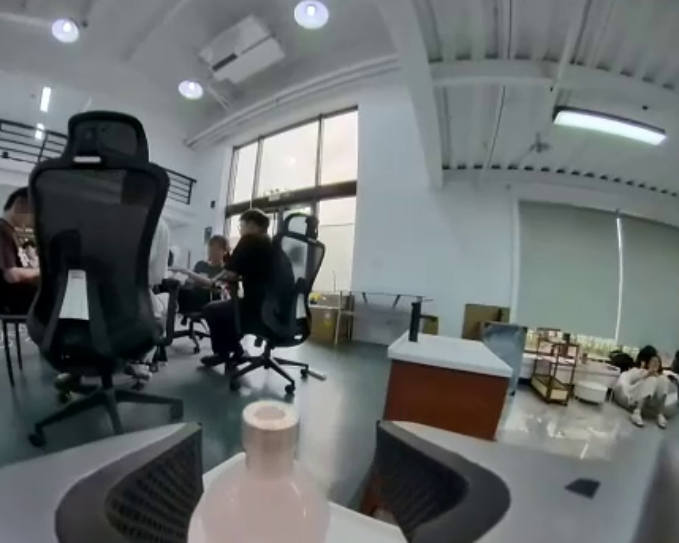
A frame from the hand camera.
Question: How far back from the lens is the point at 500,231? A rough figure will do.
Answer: Approximately 329 centimeters.

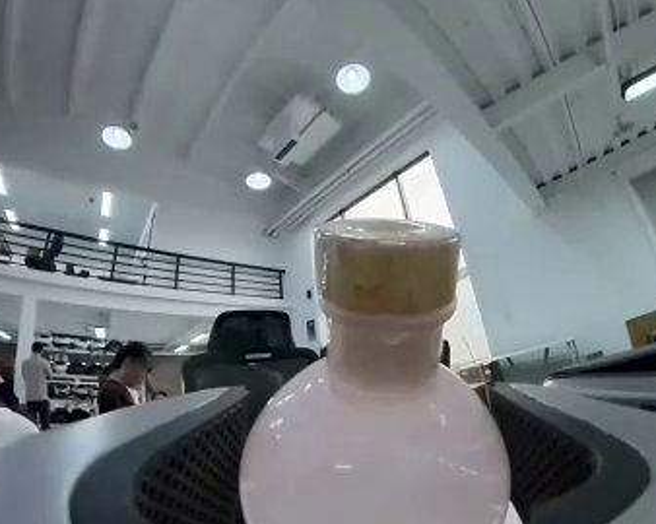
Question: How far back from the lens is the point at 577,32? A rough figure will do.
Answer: Approximately 125 centimeters.

